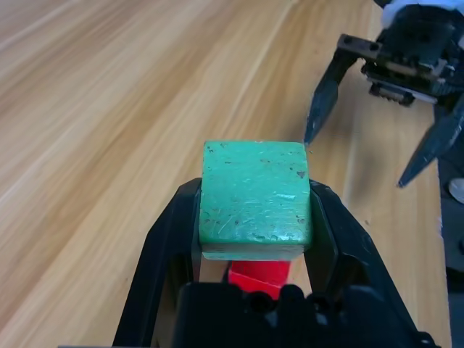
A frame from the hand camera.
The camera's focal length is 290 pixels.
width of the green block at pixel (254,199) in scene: 1.5 inches
